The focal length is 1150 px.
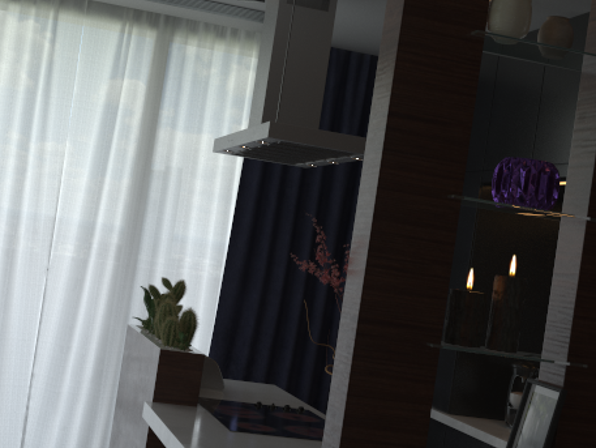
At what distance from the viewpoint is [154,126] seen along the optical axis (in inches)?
240

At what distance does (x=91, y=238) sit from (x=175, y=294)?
4.09 ft

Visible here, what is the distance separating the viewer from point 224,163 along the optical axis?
6245 mm

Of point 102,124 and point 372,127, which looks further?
point 102,124

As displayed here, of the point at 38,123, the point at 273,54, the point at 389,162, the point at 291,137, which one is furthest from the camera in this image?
the point at 38,123

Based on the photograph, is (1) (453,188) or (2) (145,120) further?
(2) (145,120)

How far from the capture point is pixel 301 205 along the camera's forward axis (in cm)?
633

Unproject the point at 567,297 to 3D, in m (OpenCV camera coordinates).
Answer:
(0.55, 0.15, 2.38)

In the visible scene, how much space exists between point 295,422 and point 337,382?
215 centimetres

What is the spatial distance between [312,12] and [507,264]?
2.68 metres

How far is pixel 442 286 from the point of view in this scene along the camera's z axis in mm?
2268

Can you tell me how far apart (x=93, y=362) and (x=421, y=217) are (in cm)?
413

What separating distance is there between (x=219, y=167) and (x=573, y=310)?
4058 mm

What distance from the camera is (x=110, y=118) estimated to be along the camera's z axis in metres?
6.01

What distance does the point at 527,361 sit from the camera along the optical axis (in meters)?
5.57

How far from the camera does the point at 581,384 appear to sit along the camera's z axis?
2.35 metres

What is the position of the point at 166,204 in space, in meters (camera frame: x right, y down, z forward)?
(-0.71, -0.11, 6.19)

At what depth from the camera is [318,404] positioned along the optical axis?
6340mm

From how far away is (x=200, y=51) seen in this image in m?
6.17

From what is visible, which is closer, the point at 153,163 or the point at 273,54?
the point at 273,54

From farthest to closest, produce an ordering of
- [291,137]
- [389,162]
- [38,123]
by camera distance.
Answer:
[38,123] > [291,137] > [389,162]

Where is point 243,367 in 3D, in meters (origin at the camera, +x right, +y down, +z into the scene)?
(-0.30, 0.77, 6.20)

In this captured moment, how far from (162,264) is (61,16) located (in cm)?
141
